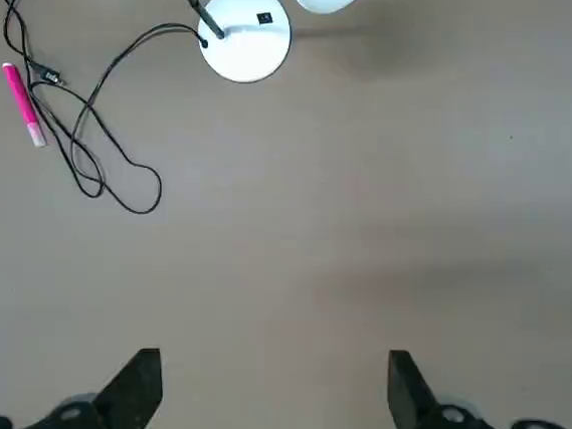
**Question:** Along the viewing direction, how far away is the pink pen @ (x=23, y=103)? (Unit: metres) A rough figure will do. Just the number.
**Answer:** 0.63

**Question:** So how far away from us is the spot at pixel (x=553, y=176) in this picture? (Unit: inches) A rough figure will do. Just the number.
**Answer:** 23

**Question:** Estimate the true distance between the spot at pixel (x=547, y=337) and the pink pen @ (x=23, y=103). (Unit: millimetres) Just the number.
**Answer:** 914

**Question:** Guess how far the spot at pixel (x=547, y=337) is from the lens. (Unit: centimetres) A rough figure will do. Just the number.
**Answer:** 60

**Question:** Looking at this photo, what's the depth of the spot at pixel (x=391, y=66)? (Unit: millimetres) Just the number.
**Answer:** 598

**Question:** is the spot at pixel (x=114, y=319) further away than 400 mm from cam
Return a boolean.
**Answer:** True

